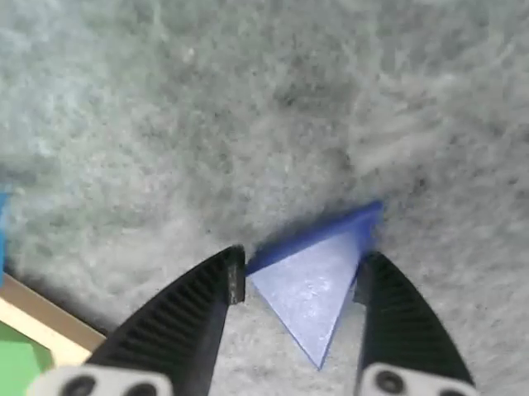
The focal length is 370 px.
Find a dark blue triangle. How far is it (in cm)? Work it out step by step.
Pixel: (316, 285)
Opposite edges: (258, 248), (351, 285)
Size in pixels = √((351 - 258)² + (285 - 248)²) = 100 px
Real size ≈ 3.1 cm
Distance from the camera = focal length · real size / size in pixels = 370 · 3.1 / 100 = 11.5 cm
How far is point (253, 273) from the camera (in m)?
0.12
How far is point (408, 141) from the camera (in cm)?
10.1
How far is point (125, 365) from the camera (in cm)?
7.6
